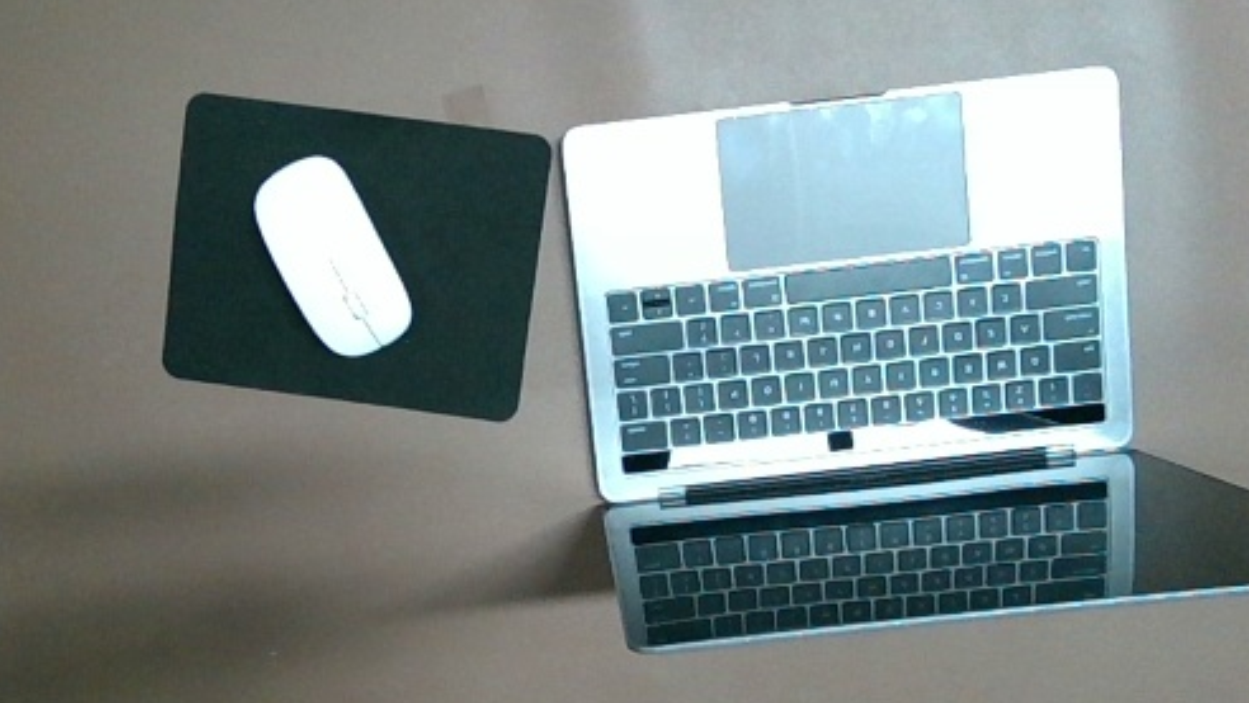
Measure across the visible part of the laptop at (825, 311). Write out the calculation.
Physical span ≈ 30.3 cm
Edges: (582, 331), (1126, 288)
Apparent span = √((1126 - 582)² + (331 - 288)²) = 546 px
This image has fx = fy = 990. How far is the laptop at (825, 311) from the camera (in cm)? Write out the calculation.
Depth = focal length × physical span / apparent span = 990 × 30.3 / 546 = 54.9 cm
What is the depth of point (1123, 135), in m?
0.535
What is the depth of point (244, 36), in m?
0.545
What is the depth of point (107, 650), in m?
0.586
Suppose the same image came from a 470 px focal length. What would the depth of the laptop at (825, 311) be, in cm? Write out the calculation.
Depth = focal length × physical span / apparent span = 470 × 30.3 / 546 = 26.1 cm
